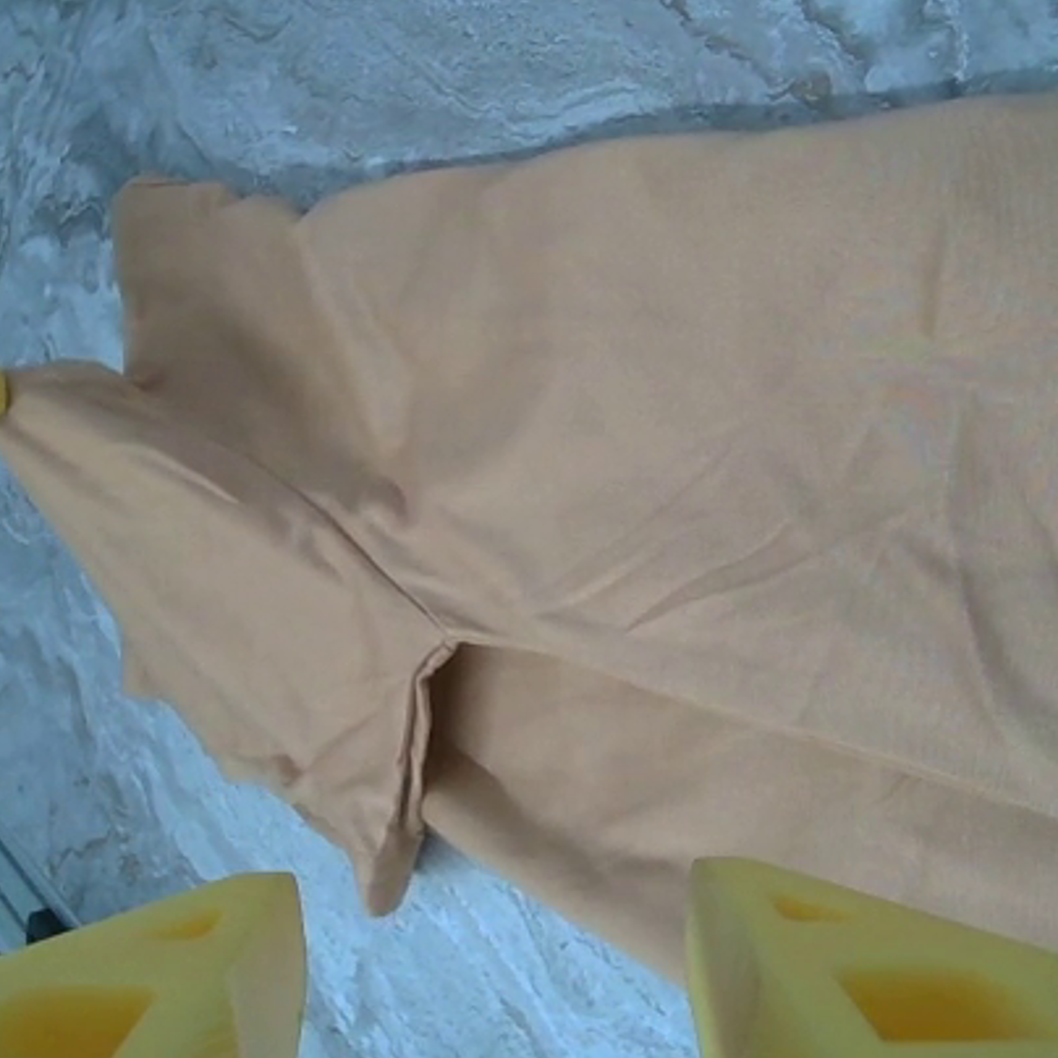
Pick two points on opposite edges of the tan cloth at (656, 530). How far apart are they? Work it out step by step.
True size ≈ 19.6 cm
Edge pixels: (656, 140), (656, 959)
Apparent size = 959 - 140 = 819 px
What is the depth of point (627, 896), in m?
0.254
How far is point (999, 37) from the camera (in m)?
0.190
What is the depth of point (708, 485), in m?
0.237
